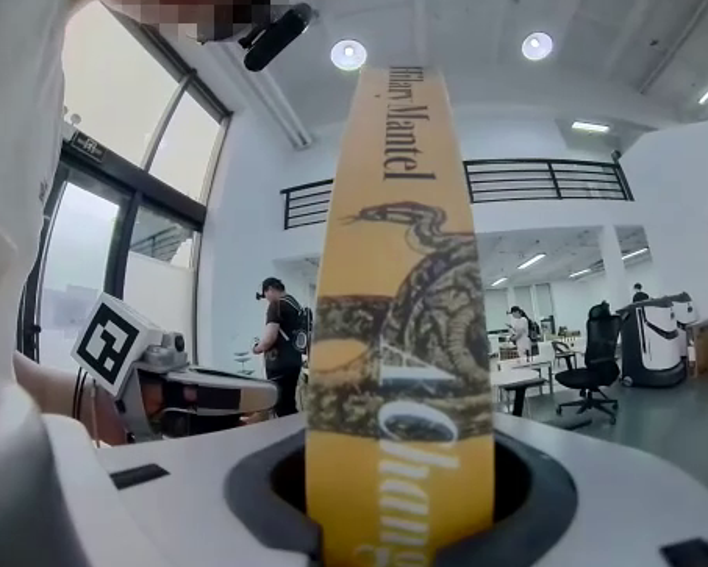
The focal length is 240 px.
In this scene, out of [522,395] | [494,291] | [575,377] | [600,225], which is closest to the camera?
[522,395]

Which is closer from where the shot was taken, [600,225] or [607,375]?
[607,375]

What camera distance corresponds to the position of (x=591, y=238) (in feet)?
10.380

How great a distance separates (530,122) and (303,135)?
4.369m

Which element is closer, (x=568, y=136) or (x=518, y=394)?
(x=518, y=394)

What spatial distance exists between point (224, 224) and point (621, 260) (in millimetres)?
5611

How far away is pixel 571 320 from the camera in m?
5.242

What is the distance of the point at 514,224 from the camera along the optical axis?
9.100 feet

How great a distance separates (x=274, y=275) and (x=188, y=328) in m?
1.508

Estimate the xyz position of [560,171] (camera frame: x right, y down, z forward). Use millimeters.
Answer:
(3390, -1999, 2824)

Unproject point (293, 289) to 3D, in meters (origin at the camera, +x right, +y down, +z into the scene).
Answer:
(-1.078, 0.108, 4.223)

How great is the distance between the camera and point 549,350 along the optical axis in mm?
4025

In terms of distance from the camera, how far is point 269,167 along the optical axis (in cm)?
375.2

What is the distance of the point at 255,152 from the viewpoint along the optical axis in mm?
3402

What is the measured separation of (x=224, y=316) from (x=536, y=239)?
5193 mm

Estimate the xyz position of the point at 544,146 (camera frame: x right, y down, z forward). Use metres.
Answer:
(3.332, -2.607, 3.057)

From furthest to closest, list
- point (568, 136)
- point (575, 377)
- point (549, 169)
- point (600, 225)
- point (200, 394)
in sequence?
point (568, 136), point (549, 169), point (600, 225), point (575, 377), point (200, 394)

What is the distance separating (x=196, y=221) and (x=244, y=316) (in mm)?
1323

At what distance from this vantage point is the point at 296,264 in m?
4.396

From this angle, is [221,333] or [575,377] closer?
[575,377]

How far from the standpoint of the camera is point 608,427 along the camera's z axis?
3.549 ft

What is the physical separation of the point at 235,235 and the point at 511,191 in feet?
13.425

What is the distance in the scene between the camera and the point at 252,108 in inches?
127.39
